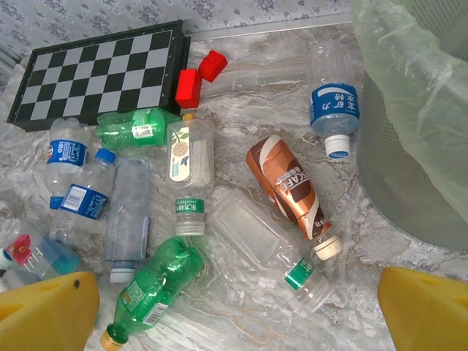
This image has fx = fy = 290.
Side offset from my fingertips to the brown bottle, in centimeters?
Right by 6.5 cm.
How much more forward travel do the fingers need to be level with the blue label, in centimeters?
29.3 cm.
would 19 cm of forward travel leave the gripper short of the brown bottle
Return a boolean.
True
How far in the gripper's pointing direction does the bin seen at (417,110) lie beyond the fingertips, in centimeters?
4.3 cm.
